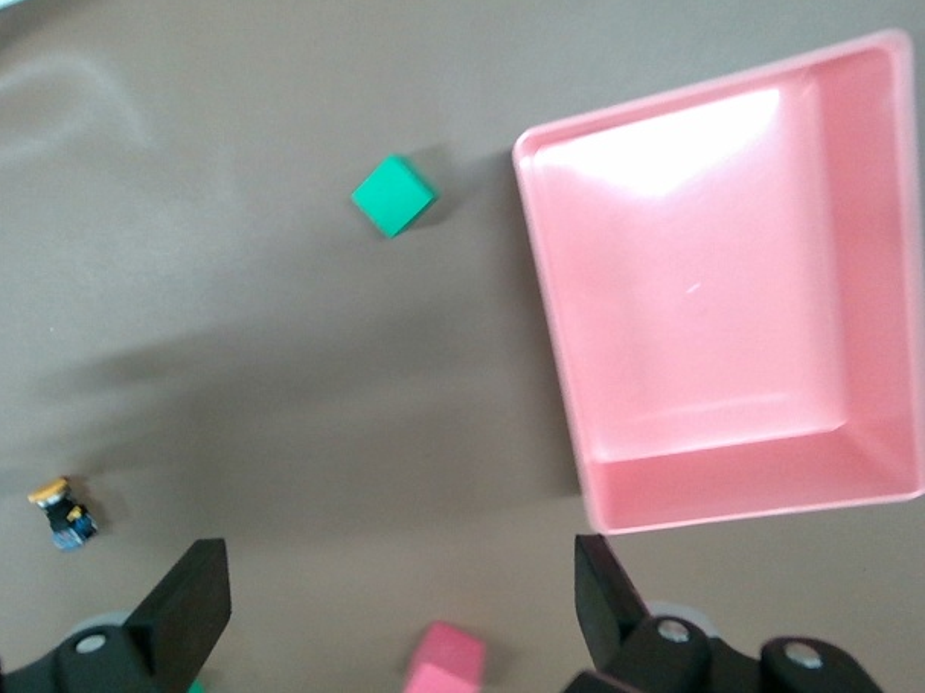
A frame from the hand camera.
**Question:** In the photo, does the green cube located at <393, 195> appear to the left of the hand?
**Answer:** yep

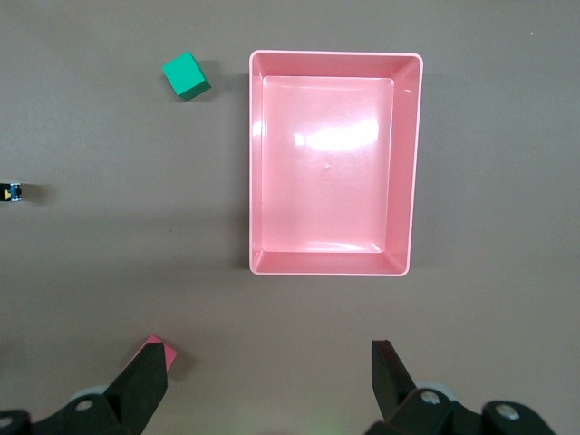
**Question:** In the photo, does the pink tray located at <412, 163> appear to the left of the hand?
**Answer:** nope

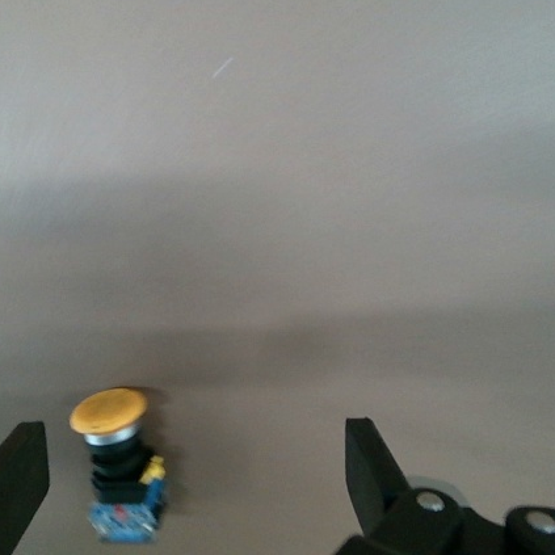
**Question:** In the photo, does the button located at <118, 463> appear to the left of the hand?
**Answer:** yep

